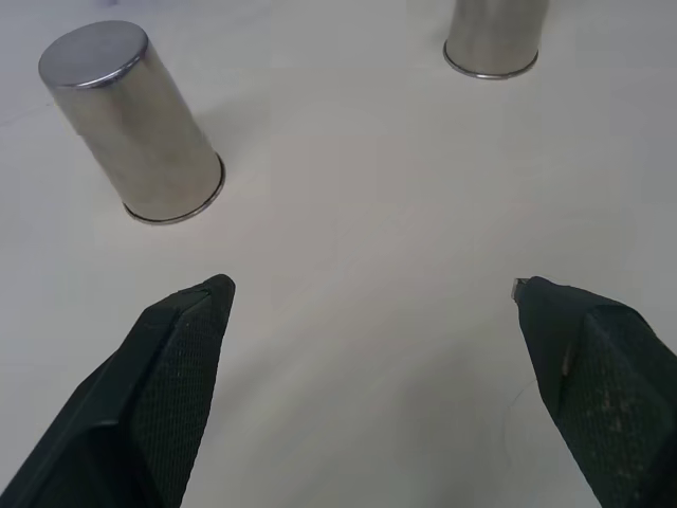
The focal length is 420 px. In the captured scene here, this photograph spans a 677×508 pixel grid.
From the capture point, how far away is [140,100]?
18.3 centimetres

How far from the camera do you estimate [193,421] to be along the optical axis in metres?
0.075

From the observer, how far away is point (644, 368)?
61 mm

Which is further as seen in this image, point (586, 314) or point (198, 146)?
point (198, 146)

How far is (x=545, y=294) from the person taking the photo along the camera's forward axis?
84 mm

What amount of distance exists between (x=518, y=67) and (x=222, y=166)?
19.1 centimetres

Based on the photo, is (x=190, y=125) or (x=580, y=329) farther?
(x=190, y=125)

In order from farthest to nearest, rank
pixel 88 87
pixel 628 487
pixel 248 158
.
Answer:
pixel 248 158, pixel 88 87, pixel 628 487

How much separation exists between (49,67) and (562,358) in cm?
21.6

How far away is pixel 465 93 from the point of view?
10.08 inches

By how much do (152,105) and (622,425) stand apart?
0.204m

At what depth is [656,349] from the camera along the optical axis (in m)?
0.063

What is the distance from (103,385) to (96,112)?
6.22 inches

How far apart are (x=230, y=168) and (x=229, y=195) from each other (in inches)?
0.77

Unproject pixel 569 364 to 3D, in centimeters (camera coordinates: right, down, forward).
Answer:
(4.3, 2.0, 7.7)

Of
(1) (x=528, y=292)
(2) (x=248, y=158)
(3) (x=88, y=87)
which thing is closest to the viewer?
(1) (x=528, y=292)

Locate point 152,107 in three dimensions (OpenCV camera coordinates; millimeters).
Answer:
(-85, -68, 190)

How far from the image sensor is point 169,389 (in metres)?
0.067

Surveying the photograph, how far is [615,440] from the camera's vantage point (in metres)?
0.065

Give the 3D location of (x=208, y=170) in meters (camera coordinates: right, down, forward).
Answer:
(-0.070, -0.046, 0.226)

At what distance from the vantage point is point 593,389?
70 mm

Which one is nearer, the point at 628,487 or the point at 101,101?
the point at 628,487

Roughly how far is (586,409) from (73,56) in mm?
220
